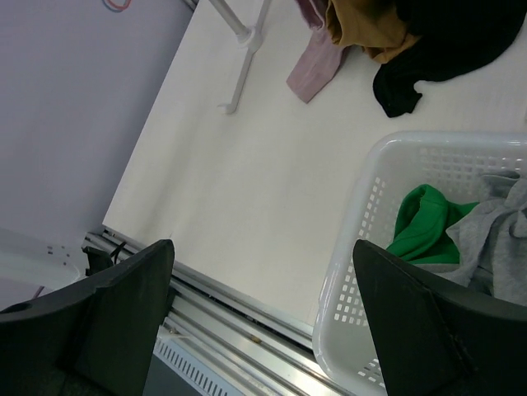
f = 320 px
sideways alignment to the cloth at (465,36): Right: 254mm.
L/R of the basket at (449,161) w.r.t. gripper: Right.
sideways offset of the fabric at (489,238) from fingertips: Right: 184mm.
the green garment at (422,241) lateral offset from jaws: Right: 169mm.
